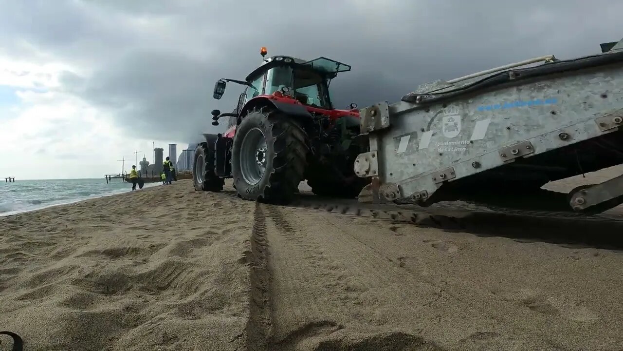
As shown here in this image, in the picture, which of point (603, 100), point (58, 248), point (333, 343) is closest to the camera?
point (333, 343)

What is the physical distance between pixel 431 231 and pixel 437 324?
166cm

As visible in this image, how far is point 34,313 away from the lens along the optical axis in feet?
4.37

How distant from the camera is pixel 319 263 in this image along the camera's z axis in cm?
202

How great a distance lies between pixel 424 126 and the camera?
3.01 m

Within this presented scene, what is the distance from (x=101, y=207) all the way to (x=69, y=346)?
534 centimetres

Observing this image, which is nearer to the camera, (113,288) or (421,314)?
(421,314)

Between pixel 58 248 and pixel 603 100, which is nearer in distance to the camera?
pixel 603 100

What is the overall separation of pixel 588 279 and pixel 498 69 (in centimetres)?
167

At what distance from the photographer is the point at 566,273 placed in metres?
1.77

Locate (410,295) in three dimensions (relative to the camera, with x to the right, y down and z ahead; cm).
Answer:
(43, 52, 155)

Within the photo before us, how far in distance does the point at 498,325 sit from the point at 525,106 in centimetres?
174

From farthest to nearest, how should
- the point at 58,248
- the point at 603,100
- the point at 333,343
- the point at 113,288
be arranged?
the point at 58,248, the point at 603,100, the point at 113,288, the point at 333,343

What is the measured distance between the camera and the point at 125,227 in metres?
3.29

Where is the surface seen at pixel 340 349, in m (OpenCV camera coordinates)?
(0.09, 0.54, 1.10)

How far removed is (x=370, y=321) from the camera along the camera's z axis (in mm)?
1305

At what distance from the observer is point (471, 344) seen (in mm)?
1147

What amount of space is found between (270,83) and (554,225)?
425 cm

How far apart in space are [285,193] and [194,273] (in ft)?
9.38

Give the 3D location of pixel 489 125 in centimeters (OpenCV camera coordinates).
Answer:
(130, -37, 261)

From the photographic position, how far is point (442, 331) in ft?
4.04

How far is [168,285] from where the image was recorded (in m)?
1.69

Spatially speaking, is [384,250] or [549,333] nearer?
[549,333]
